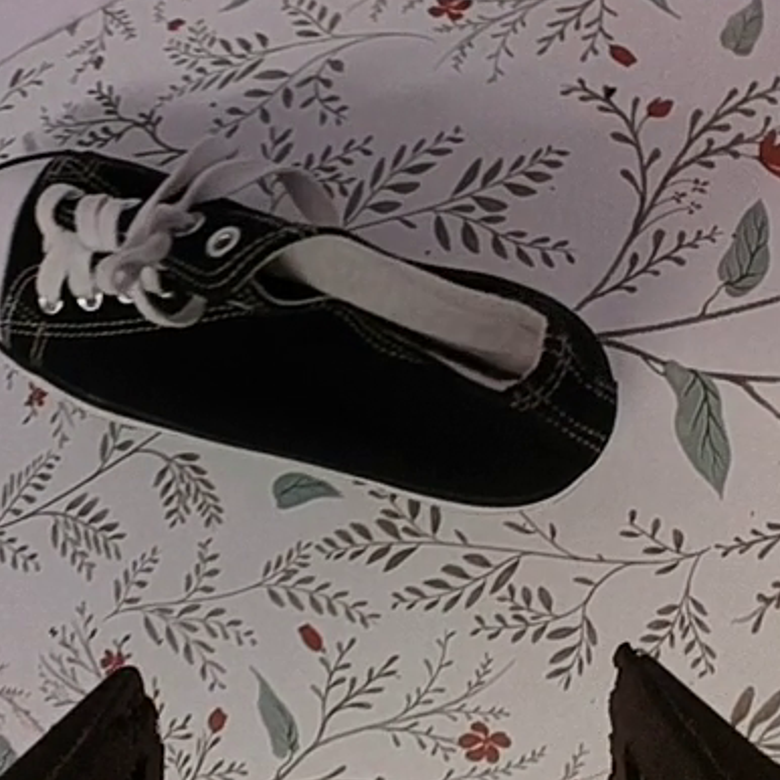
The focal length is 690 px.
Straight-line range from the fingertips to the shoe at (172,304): 4.8 inches.
